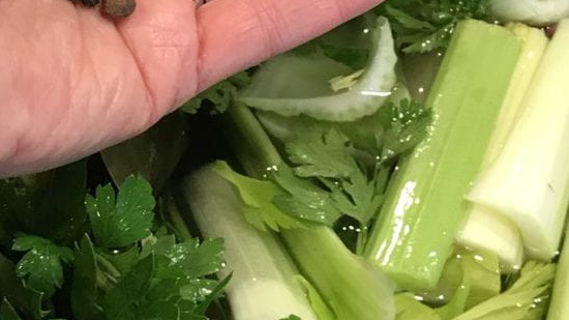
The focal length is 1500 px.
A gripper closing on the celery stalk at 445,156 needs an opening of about 20 millimeters.
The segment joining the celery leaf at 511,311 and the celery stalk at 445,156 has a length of 51 millimeters.
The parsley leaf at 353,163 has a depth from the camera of 455 millimeters.
